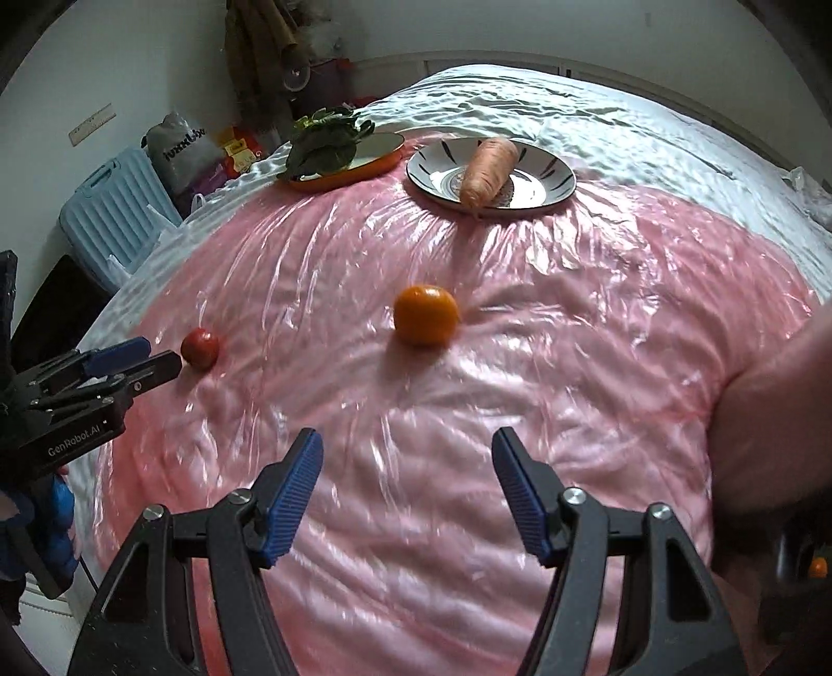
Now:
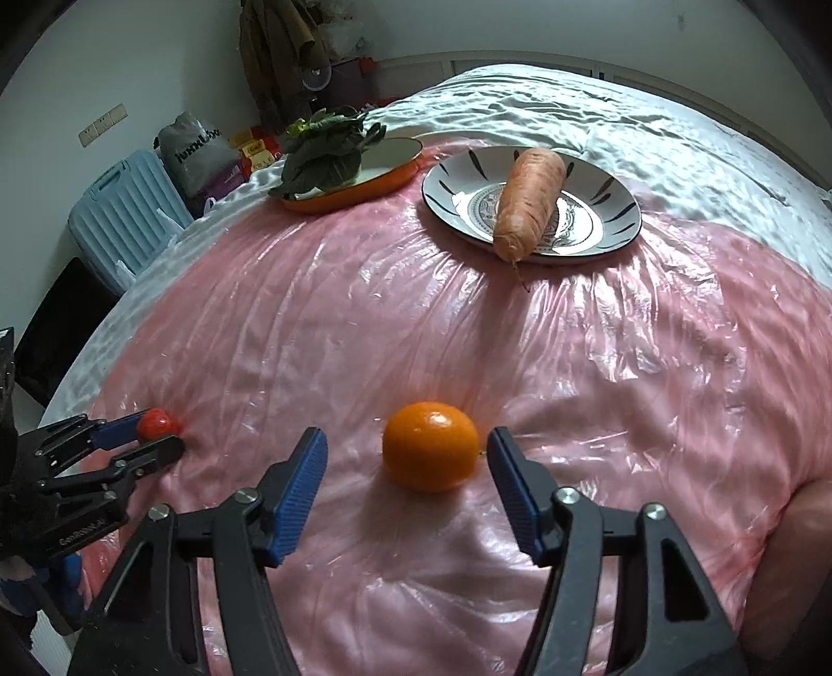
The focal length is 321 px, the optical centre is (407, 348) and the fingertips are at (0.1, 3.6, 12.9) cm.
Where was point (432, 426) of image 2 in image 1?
[427, 294]
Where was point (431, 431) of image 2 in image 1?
[426, 296]
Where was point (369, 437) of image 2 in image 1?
[381, 319]
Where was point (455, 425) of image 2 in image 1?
[442, 295]
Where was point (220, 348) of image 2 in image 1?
[258, 278]
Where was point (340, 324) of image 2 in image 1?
[355, 254]
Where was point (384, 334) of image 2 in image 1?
[387, 257]
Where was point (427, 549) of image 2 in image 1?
[431, 380]
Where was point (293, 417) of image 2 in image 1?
[324, 312]
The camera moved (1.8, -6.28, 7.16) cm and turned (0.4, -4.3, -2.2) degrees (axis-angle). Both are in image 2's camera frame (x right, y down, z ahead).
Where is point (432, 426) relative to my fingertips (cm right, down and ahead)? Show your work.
Same point in image 1: (427, 294)
Lens distortion: small
Without the rotation = (427, 294) rotated by (-0.4, 4.3, 2.2) degrees = (453, 297)
Disparity in y = 297 − 426 = -129 px
Pixels from centre = 297 − 348 = -51 px
Depth = (focal length × move down − pixels from centre × move ahead) / disparity = (321 × (-6.28) − (-51) × 7.16) / (-129) = (-2015.88 − (-365.16)) / (-129) = -1650.72 / (-129) = 12.8 cm
Right of the camera = (x − centre x) × depth / focal length = (432 − 407) × 12.8 / 321 = 1.0 cm
Down from the camera = (y − centre y) × depth / focal length = (426 − 348) × 12.8 / 321 = 3.1 cm
Offset = (right, down, depth) − fingertips = (1.0, 3.1, 12.8) − (0.1, 3.6, 12.9) = (0.9, -0.5, -0.1) cm
Is that point where the fingertips would close? yes
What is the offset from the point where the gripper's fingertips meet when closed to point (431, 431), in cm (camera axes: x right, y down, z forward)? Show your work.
Same point in image 1: (426, 296)
Lens distortion: small
Without the rotation = (426, 296) rotated by (-0.4, 4.3, 2.2) degrees = (452, 299)
Disparity in y = 299 − 431 = -132 px
Pixels from centre = 299 − 348 = -49 px
Depth = (focal length × move down − pixels from centre × move ahead) / disparity = (321 × (-6.28) − (-49) × 7.16) / (-132) = (-2015.88 − (-350.84)) / (-132) = -1665.04 / (-132) = 12.6 cm
Right of the camera = (x − centre x) × depth / focal length = (431 − 407) × 12.6 / 321 = 0.9 cm
Down from the camera = (y − centre y) × depth / focal length = (431 − 348) × 12.6 / 321 = 3.3 cm
Offset = (right, down, depth) − fingertips = (0.9, 3.3, 12.6) − (0.1, 3.6, 12.9) = (0.8, -0.3, -0.3) cm
Is that point where the fingertips would close? yes
